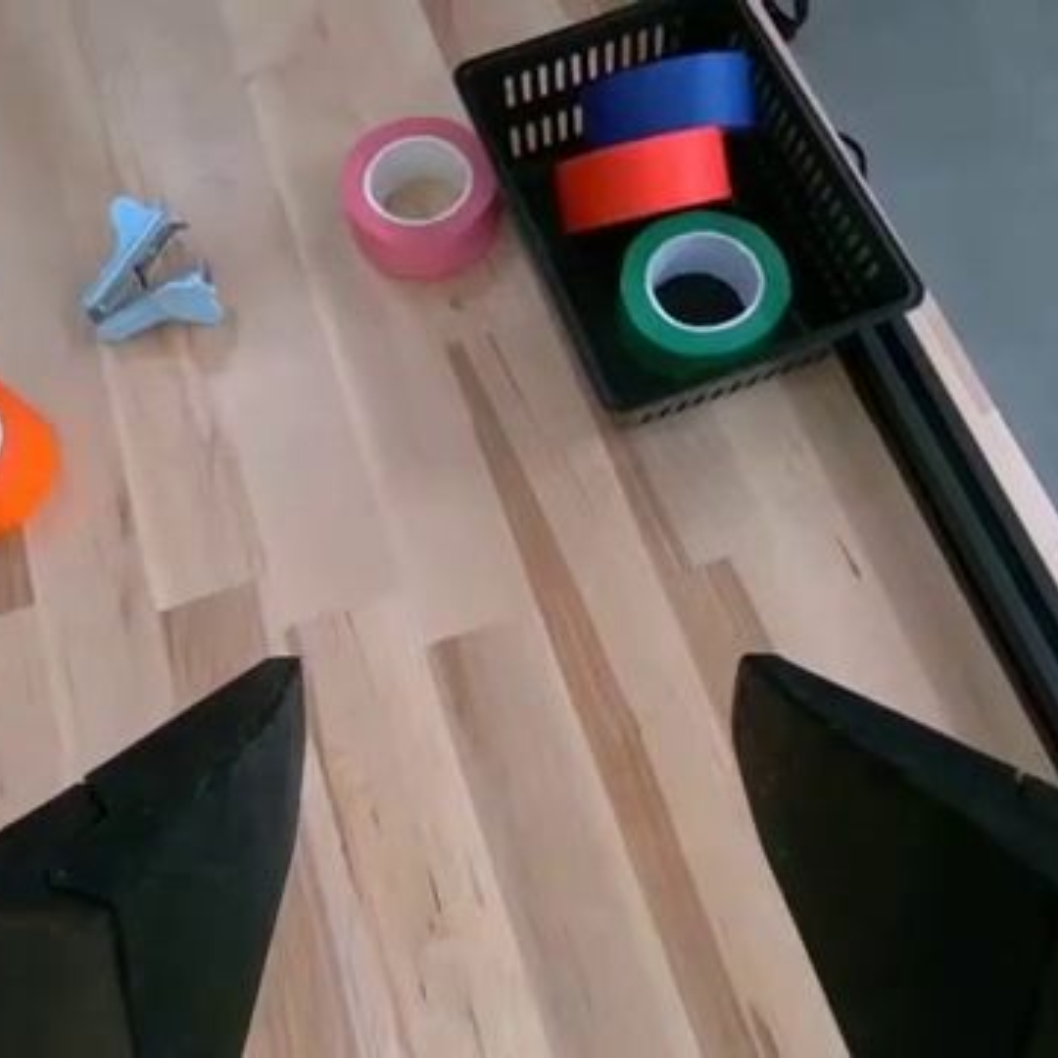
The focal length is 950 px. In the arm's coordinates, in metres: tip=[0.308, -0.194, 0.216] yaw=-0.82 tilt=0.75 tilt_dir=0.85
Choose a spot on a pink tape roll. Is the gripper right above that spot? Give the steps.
Pink tape roll: at (421, 148)
Going straight down, the gripper lands at: (536, 836)
Offset right in the image ≈ -0.037 m
Offset up in the image ≈ 0.264 m
Image right, in the arm's axes = (cos(yaw), sin(yaw)) = (cos(-0.82), sin(-0.82)) = (0.682, -0.731)
Image up, in the arm's axes = (-sin(yaw), cos(yaw)) = (0.731, 0.682)
Move = offset right × image right + offset up × image up = -0.037 × (0.682, -0.731) + 0.264 × (0.731, 0.682) = (0.168, 0.207) m
New position = tip + move = (0.308, -0.194) + (0.168, 0.207) = (0.476, 0.013) m
Distance to move = √(0.168² + 0.207²) = 0.267 m
Lined up (within 0.02 m)? 0.267 ≥ 0.02, so no
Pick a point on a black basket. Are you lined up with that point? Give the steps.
Black basket: at (800, 195)
Going straight down, the gripper lands at: (536, 836)
Offset right in the image ≈ 0.105 m
Offset up in the image ≈ 0.221 m
Image right, in the arm's axes = (cos(yaw), sin(yaw)) = (cos(-0.82), sin(-0.82)) = (0.682, -0.731)
Image up, in the arm's axes = (-sin(yaw), cos(yaw)) = (0.731, 0.682)
Move = offset right × image right + offset up × image up = 0.105 × (0.682, -0.731) + 0.221 × (0.731, 0.682) = (0.233, 0.074) m
New position = tip + move = (0.308, -0.194) + (0.233, 0.074) = (0.541, -0.120) m
Distance to move = √(0.233² + 0.074²) = 0.244 m
Lined up (within 0.02 m)? 0.244 ≥ 0.02, so no
